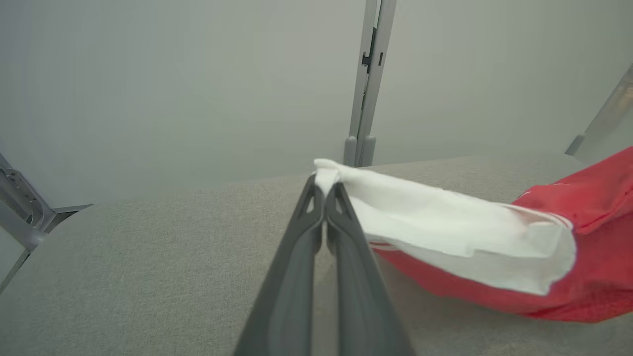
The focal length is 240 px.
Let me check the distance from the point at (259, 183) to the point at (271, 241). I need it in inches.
approximately 5.2 inches
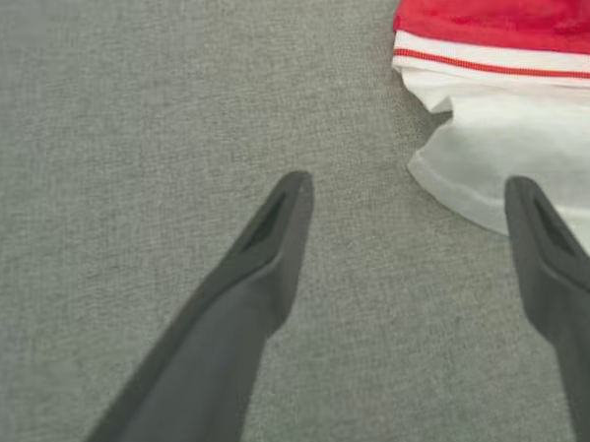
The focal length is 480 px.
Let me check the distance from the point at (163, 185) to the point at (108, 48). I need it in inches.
approximately 2.9 inches
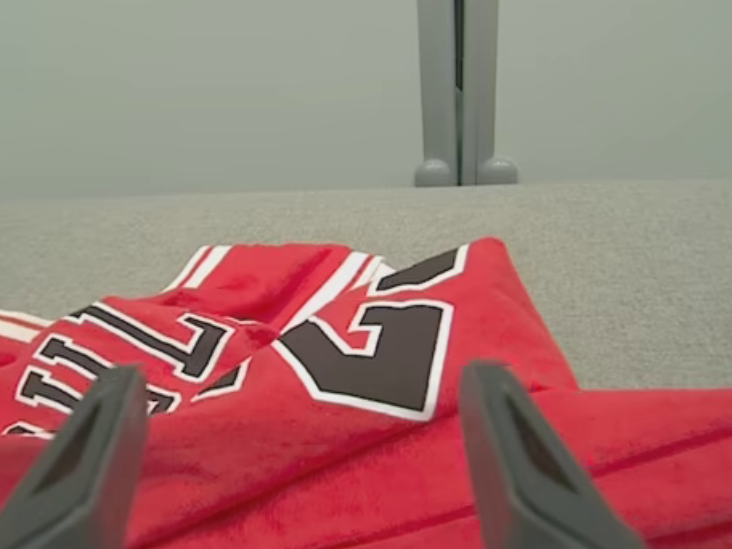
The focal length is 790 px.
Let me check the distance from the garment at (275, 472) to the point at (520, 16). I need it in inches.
approximately 27.1 inches
